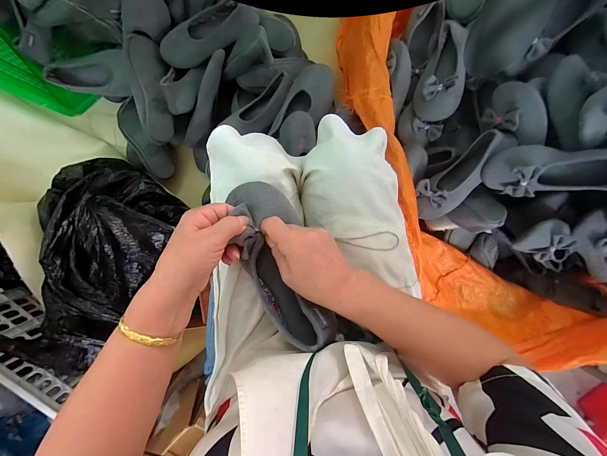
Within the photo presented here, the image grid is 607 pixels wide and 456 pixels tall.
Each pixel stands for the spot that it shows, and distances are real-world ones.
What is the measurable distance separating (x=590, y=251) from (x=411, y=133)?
0.494 m

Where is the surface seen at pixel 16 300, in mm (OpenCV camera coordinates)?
(-764, 192, 685)

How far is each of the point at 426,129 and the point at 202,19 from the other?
605 mm

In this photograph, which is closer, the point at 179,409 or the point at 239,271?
the point at 239,271

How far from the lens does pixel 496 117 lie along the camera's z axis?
54.5 centimetres

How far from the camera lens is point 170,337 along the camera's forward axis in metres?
0.261

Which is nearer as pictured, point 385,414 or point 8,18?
point 385,414

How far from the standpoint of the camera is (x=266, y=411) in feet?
0.678

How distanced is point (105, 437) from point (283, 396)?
166mm

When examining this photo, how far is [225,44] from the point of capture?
24.09 inches

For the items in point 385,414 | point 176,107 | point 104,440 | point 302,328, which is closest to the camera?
point 385,414

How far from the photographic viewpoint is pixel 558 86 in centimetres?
55.5

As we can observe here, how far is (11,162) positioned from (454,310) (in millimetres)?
1356

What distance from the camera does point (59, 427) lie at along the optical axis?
0.229 m

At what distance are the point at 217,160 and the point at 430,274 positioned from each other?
576 mm

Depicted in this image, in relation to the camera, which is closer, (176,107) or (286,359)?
(286,359)

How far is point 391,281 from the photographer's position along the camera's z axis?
36.3cm

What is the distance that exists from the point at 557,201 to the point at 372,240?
560 millimetres

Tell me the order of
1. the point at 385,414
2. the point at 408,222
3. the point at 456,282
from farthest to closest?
the point at 456,282, the point at 408,222, the point at 385,414

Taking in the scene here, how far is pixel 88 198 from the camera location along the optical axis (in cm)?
51.4

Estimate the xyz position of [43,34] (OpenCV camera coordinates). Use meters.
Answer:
(-0.652, -0.483, 0.644)

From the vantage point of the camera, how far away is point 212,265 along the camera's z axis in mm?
269

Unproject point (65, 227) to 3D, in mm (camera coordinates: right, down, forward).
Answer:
(-512, -2, 553)
